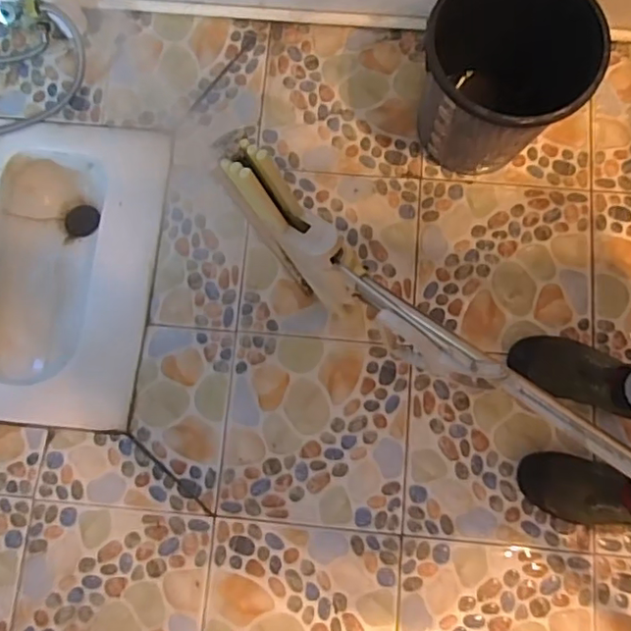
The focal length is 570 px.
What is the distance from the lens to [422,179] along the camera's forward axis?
39.97 inches

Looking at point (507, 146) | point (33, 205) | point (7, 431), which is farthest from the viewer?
point (33, 205)

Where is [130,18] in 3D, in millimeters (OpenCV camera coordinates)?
(-360, -578, 1074)

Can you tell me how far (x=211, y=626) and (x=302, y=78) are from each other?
3.100ft

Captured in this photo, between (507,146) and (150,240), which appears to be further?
(150,240)

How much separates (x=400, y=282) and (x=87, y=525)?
0.647m

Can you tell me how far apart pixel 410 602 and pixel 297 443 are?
11.61 inches

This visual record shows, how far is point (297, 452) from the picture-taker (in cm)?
95.5

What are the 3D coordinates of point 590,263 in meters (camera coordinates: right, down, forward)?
(0.474, -0.091, 0.994)

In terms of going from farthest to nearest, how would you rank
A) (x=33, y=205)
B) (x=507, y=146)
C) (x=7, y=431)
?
(x=33, y=205), (x=7, y=431), (x=507, y=146)

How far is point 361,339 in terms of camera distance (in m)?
0.984

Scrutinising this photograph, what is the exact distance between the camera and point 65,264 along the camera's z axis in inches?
45.95

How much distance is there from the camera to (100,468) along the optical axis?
3.153 ft

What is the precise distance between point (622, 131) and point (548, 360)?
46.3cm

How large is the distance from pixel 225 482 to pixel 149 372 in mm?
226

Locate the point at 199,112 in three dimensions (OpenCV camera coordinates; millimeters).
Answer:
(-218, -383, 1055)

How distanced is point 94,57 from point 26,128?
7.30 inches

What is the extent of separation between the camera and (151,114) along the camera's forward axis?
3.448 feet

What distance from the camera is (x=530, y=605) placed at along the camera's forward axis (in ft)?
3.020

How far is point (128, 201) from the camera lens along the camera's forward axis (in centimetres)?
103.6

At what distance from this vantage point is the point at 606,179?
3.304ft

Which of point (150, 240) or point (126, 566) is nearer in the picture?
point (126, 566)
